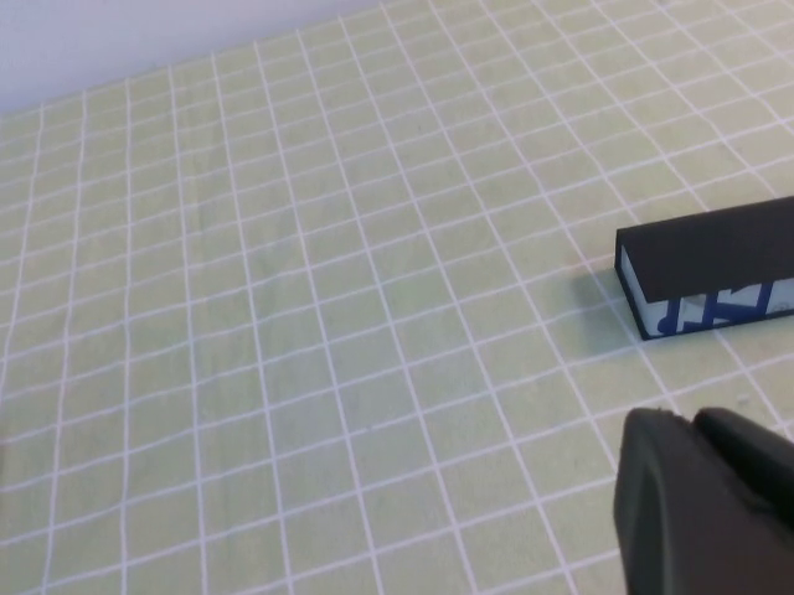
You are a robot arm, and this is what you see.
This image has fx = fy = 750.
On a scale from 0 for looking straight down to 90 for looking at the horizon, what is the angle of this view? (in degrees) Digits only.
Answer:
44
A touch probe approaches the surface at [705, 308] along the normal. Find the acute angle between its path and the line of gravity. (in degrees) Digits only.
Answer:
88
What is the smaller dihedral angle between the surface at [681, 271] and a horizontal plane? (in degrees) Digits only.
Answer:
0
